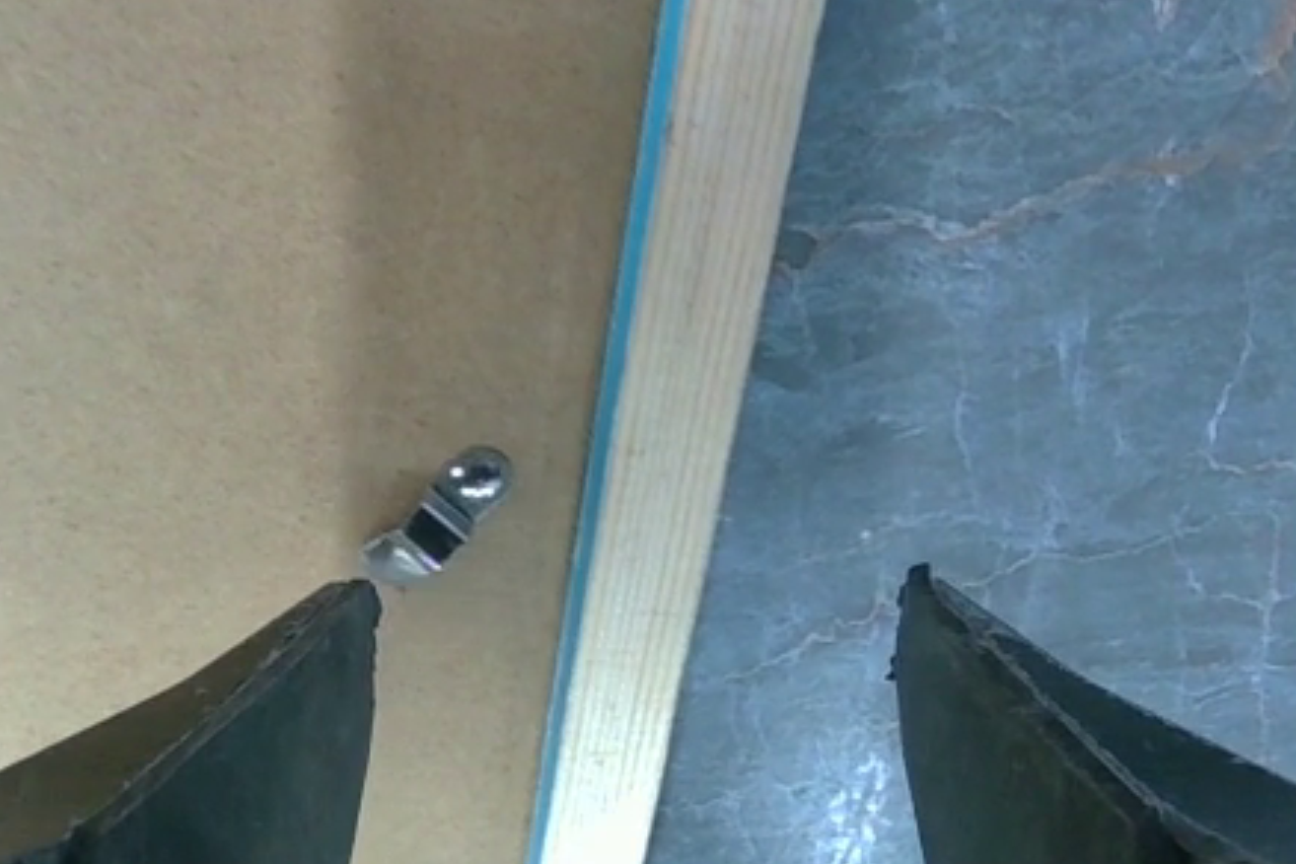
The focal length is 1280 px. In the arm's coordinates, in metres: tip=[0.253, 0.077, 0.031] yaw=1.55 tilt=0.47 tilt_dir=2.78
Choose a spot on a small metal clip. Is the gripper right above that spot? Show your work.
Small metal clip: at (406, 554)
Going straight down, the gripper lands at: (606, 518)
Error right in the picture ≈ -0.027 m
Error up in the picture ≈ -0.003 m
Picture right, in the arm's axes = (cos(yaw), sin(yaw)) = (cos(1.55), sin(1.55)) = (0.021, 1.000)
Picture up, in the arm's axes = (-sin(yaw), cos(yaw)) = (-1.000, 0.021)
Move = error right × picture right + error up × picture up = -0.027 × (0.021, 1.000) + (-0.003) × (-1.000, 0.021) = (0.002, -0.027) m
Target = tip + move = (0.253, 0.077) + (0.002, -0.027) = (0.255, 0.050) m
Length of the move = √(0.002² + (-0.027)²) = 0.027 m
Lined up (within 0.02 m)? 0.027 ≥ 0.02, so no
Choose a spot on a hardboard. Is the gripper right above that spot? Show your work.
Hardboard: at (22, 105)
Going straight down, the gripper lands at: (606, 518)
Error right in the picture ≈ -0.062 m
Error up in the picture ≈ 0.056 m
Picture right, in the arm's axes = (cos(yaw), sin(yaw)) = (cos(1.55), sin(1.55)) = (0.021, 1.000)
Picture up, in the arm's axes = (-sin(yaw), cos(yaw)) = (-1.000, 0.021)
Move = error right × picture right + error up × picture up = -0.062 × (0.021, 1.000) + 0.056 × (-1.000, 0.021) = (-0.057, -0.061) m
Target = tip + move = (0.253, 0.077) + (-0.057, -0.061) = (0.196, 0.016) m
Length of the move = √((-0.057)² + (-0.061)²) = 0.083 m
Lined up (within 0.02 m)? 0.083 ≥ 0.02, so no
